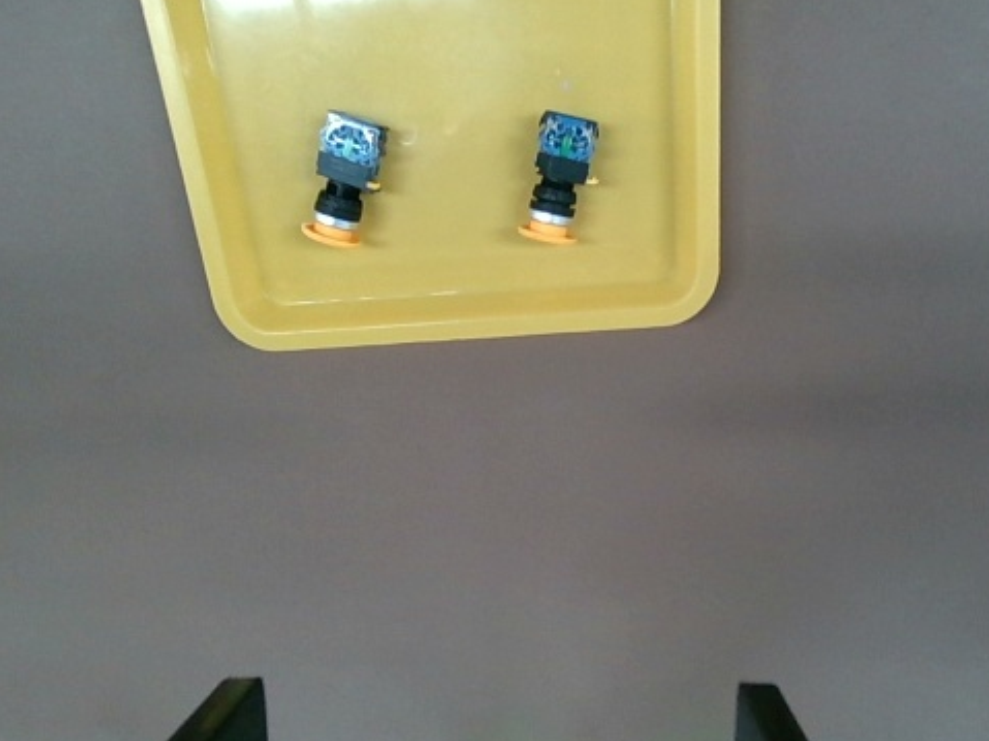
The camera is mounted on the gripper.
fingertips → the yellow tray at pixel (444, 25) - 44.4 cm.
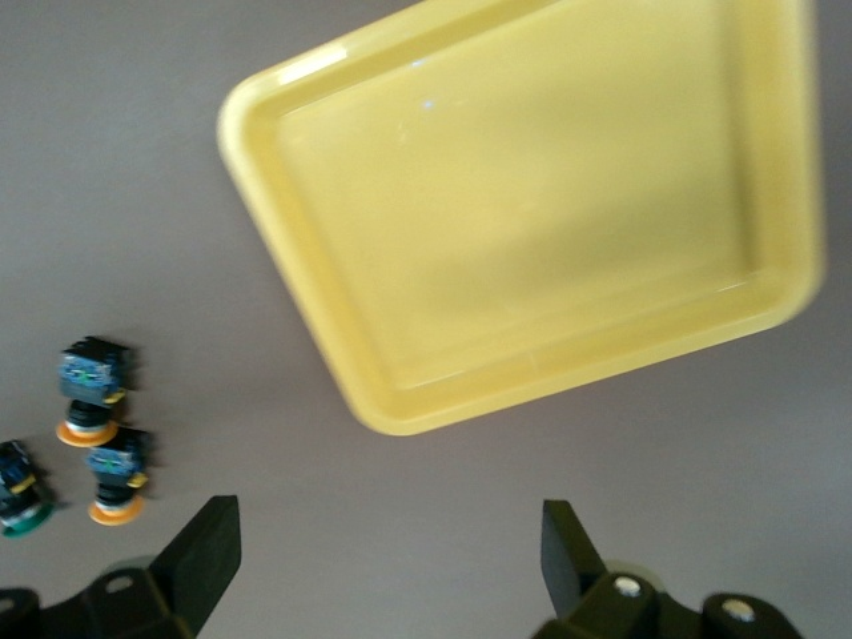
fingertips → the yellow tray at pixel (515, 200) - 24.3 cm.
